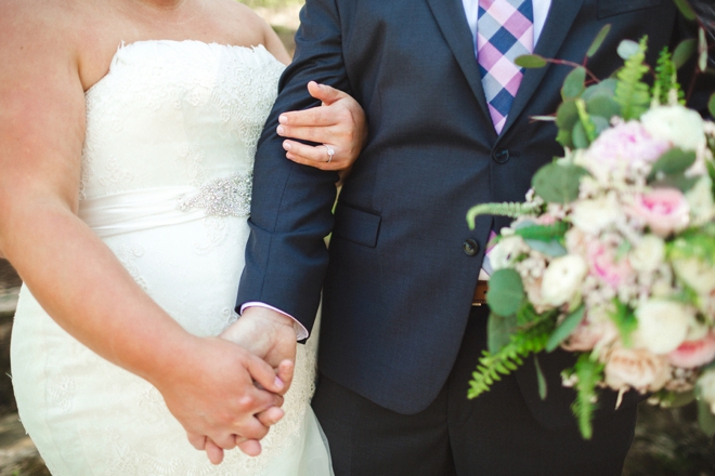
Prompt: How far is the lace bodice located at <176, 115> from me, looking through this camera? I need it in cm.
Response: approx. 119.0 cm

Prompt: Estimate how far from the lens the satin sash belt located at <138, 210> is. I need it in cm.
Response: approx. 119.8 cm

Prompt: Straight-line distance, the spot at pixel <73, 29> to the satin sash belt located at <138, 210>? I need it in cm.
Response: approx. 26.0 cm

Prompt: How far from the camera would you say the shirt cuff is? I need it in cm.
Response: approx. 118.4 cm

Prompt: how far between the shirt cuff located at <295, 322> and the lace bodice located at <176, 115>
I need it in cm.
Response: approx. 33.9 cm

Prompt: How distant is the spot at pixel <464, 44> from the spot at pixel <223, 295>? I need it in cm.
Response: approx. 49.0 cm

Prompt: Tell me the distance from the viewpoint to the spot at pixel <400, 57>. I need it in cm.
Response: approx. 114.1 cm

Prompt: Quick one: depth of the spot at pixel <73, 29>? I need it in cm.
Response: approx. 112.5 cm

